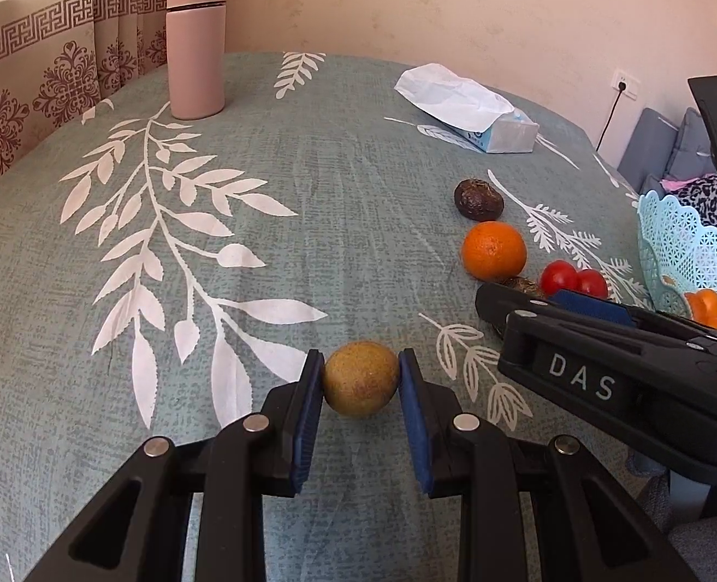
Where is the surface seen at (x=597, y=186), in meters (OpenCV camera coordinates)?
(0.310, -0.131, 0.339)

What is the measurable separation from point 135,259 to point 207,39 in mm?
245

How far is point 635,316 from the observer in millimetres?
123

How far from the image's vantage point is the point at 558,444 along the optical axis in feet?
0.212

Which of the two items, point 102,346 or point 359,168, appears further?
point 359,168

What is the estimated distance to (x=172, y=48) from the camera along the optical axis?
23.4 centimetres

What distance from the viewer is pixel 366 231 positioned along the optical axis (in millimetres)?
210

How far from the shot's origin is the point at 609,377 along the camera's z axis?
0.201 ft

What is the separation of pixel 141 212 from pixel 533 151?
42.0 centimetres

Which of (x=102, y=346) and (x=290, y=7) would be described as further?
(x=290, y=7)

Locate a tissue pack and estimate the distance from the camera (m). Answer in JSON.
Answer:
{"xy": [474, 110], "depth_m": 0.295}

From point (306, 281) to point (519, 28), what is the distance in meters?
1.199

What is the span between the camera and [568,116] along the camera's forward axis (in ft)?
3.317

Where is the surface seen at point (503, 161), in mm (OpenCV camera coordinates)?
(151, -133, 309)

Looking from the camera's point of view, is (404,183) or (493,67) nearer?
(404,183)

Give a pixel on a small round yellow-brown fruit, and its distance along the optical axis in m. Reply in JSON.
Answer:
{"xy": [360, 385], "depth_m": 0.109}

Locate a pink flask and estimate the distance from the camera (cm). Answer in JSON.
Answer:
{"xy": [196, 47], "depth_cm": 24.0}

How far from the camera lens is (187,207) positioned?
7.84 inches

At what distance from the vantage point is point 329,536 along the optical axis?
9.7cm

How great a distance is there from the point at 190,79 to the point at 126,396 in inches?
12.21
